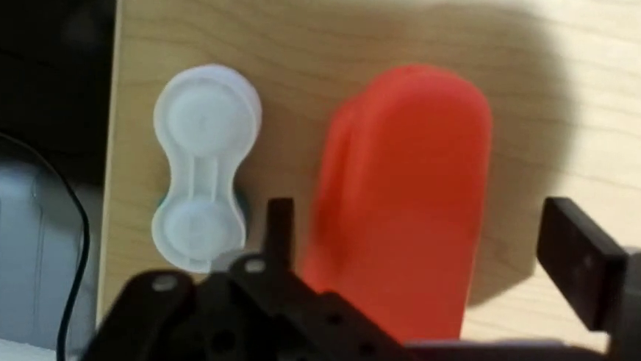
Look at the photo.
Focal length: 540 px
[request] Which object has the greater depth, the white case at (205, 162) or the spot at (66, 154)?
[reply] The farther one is the spot at (66, 154).
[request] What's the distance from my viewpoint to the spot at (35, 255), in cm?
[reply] 86.7 centimetres from the camera.
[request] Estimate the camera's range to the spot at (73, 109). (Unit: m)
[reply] Somewhere near 0.757 metres.
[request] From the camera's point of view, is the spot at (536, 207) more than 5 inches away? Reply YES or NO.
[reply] YES
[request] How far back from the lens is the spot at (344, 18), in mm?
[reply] That's 160 millimetres.
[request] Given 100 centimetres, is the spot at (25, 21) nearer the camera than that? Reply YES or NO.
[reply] YES
